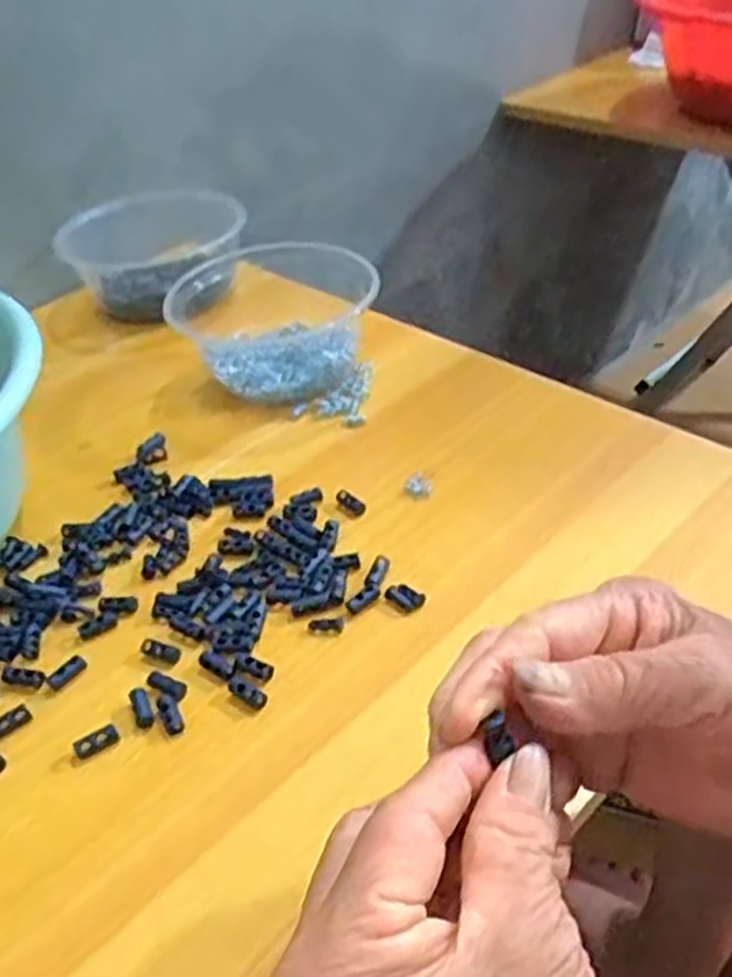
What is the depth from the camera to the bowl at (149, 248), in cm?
66.5
